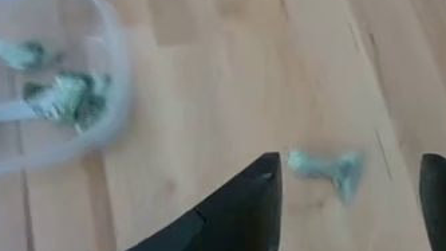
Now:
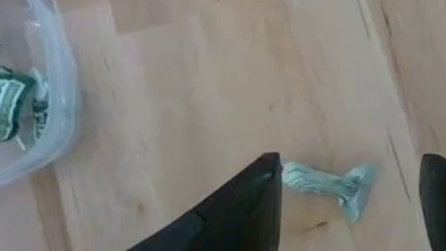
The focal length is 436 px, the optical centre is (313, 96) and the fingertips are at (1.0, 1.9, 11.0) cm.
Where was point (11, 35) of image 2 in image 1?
[74, 46]
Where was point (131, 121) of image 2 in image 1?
[166, 116]
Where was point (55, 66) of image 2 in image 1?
[114, 68]
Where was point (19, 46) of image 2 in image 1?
[78, 55]
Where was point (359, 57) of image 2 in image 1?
[351, 69]
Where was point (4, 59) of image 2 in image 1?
[67, 65]
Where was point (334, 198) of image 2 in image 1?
[330, 181]
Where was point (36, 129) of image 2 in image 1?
[91, 117]
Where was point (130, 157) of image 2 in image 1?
[164, 145]
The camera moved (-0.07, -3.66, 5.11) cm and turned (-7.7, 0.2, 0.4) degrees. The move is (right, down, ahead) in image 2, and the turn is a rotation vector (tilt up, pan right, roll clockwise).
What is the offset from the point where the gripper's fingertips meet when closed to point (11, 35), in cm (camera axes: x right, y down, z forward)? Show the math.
Match in image 1: (74, 46)
Lens distortion: small
Corrected for the turn = (74, 46) rotated by (7.7, -0.2, -0.4) degrees = (66, -13)
Parallax in x = 66 - 11 = 55 px
Pixels from centre = 66 - 313 = -247 px
Depth = (focal length × move right - pixels from centre × move ahead) / parallax = (436 × (-0.07) - (-247) × 5.11) / 55 = (-30.52 - (-1262.17)) / 55 = 1231.65 / 55 = 22.4 cm
Right of the camera ≈ -15.7 cm
Down from the camera ≈ -3.2 cm
From the fingertips = (right, down, depth) - fingertips = (-15.7, -3.2, 22.4) - (1.0, 1.9, 11.0) = (-16.7, -5.1, 11.4) cm
Between the fingers? no
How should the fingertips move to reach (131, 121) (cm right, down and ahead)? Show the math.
Match in image 1: (166, 116)
Lens distortion: small
Corrected for the turn = (166, 116) rotated by (7.7, -0.2, -0.4) degrees = (164, 58)
Parallax in y = 58 - 121 = -63 px
Pixels from centre = 58 - 96 = -38 px
Depth = (focal length × move down - pixels from centre × move ahead) / parallax = (436 × (-3.66) - (-38) × 5.11) / (-63) = (-1595.76 - (-194.18)) / (-63) = -1401.58 / (-63) = 22.2 cm
Right of the camera = (x - centre x) × depth / focal length = (131 - 313) × 22.2 / 436 = -9.3 cm
Down from the camera = (y - centre y) × depth / focal length = (121 - 96) × 22.2 / 436 = 1.3 cm
From the fingertips = (right, down, depth) - fingertips = (-9.3, 1.3, 22.2) - (1.0, 1.9, 11.0) = (-10.3, -0.6, 11.2) cm
Between the fingers? no
